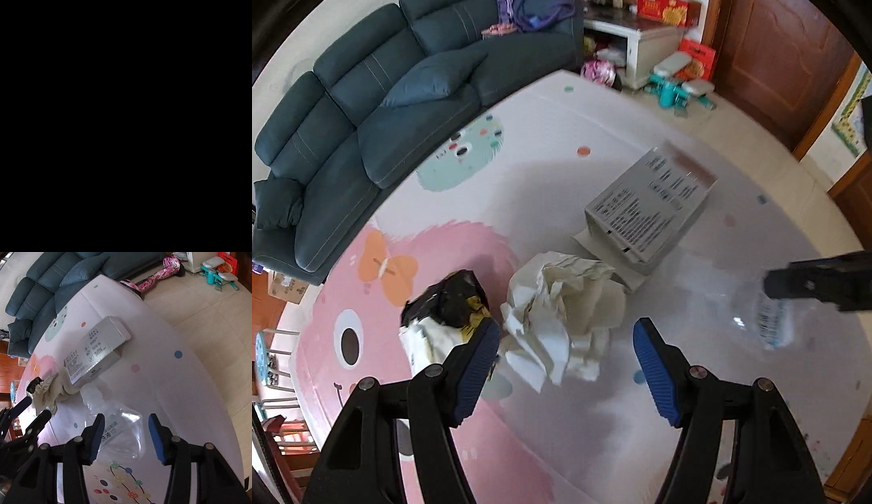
the play mat located at 564,180 z-depth (cm): 21.2
the dark teal sofa located at 374,120 to the play mat located at 564,180 dist (cm): 125.5
more distant of the dark teal sofa located at 374,120 / the grey printed carton located at 648,203: dark teal sofa
distance camera to the crumpled white paper wad located at 564,309 (cm): 11.6
pixel 401,231 depth (from camera) (cm): 21.7
